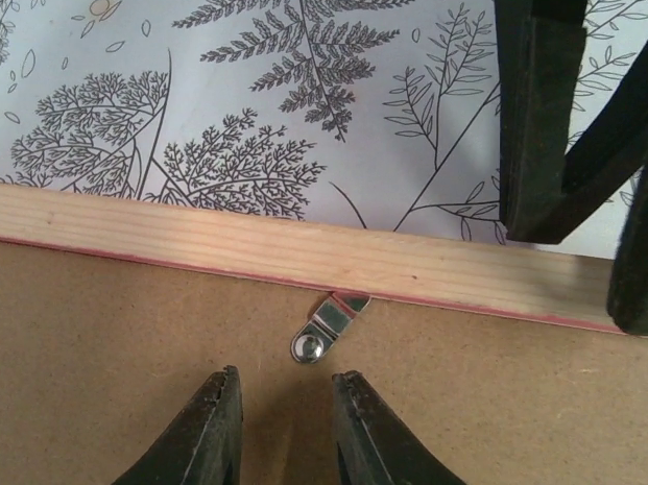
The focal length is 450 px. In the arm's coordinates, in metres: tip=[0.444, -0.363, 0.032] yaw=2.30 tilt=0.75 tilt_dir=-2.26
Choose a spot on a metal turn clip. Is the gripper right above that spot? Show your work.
Metal turn clip: at (334, 315)
Going straight down, the gripper lands at: (289, 395)
Offset right in the picture ≈ 0.010 m
Offset up in the picture ≈ 0.018 m
Picture right, in the arm's axes = (cos(yaw), sin(yaw)) = (cos(2.30), sin(2.30)) = (-0.666, 0.746)
Picture up, in the arm's axes = (-sin(yaw), cos(yaw)) = (-0.746, -0.666)
Move = offset right × picture right + offset up × picture up = 0.010 × (-0.666, 0.746) + 0.018 × (-0.746, -0.666) = (-0.020, -0.005) m
Target = tip + move = (0.444, -0.363) + (-0.020, -0.005) = (0.424, -0.368) m
Distance to move = √((-0.020)² + (-0.005)²) = 0.021 m
Lined up (within 0.02 m)? 0.021 ≥ 0.02, so no
